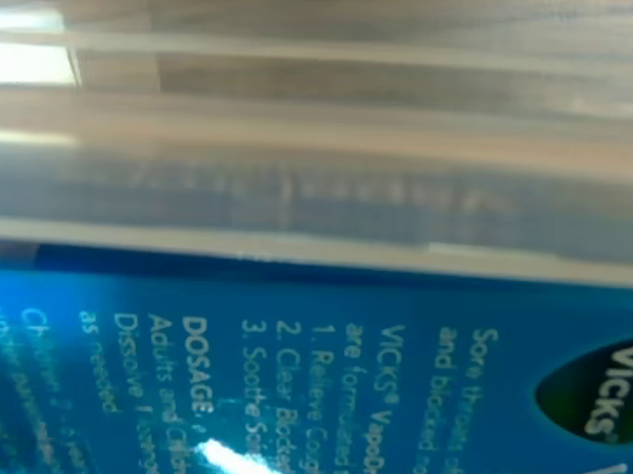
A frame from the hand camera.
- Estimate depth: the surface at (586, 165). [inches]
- The distance from the camera to the surface at (586, 165) is 5.1in.
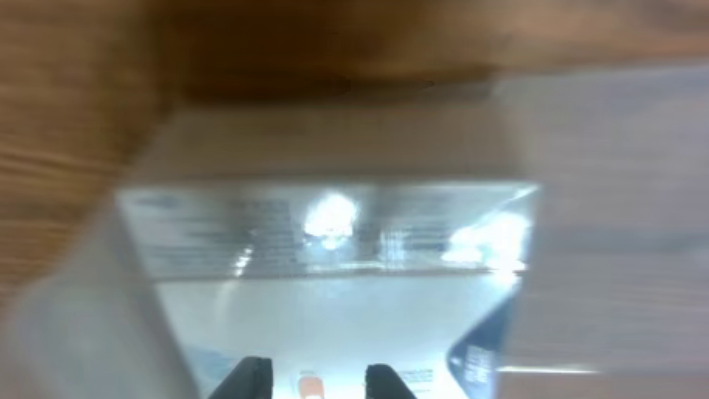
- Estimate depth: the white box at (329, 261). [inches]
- The distance from the camera to the white box at (329, 261) is 3.7in.
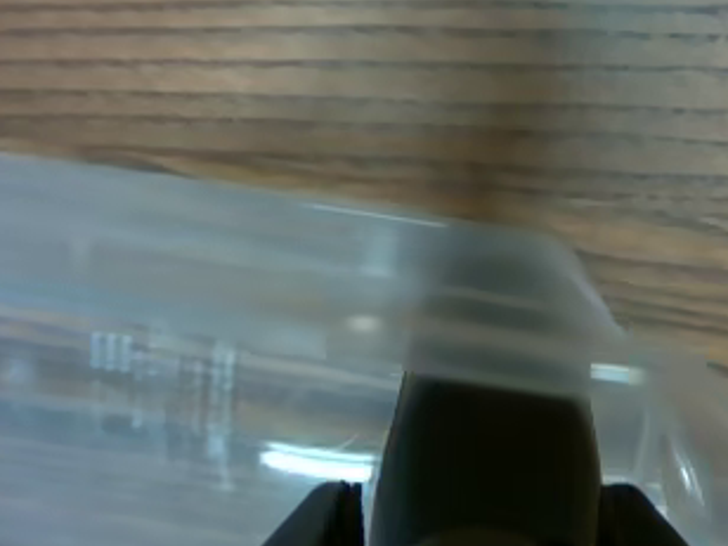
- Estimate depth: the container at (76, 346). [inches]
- The distance from the camera to the container at (76, 346) is 8.8in.
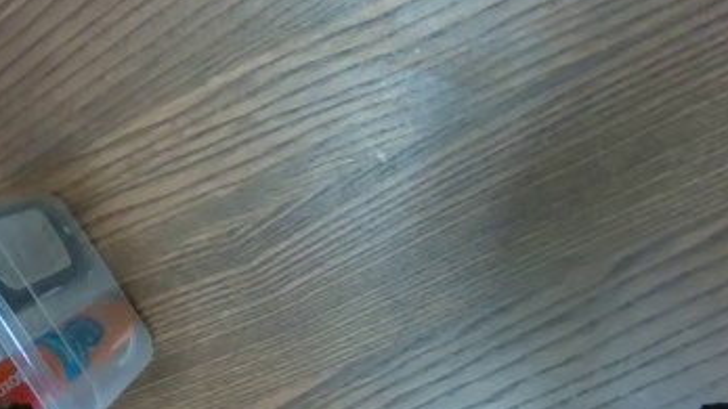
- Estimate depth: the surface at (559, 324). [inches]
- The distance from the camera to the surface at (559, 324) is 13.5in.
